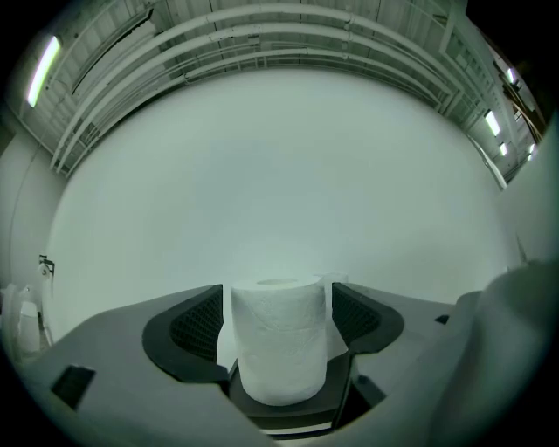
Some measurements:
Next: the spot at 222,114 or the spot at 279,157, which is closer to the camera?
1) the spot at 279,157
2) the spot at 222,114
1
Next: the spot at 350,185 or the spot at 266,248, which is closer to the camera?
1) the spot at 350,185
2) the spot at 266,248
2
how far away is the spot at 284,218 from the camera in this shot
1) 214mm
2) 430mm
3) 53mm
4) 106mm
1
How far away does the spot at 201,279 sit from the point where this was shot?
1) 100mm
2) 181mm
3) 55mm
2
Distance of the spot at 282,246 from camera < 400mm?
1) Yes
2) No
1
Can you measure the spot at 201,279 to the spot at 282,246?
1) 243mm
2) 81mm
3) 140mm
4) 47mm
3
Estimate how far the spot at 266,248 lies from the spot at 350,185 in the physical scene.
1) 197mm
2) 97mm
1
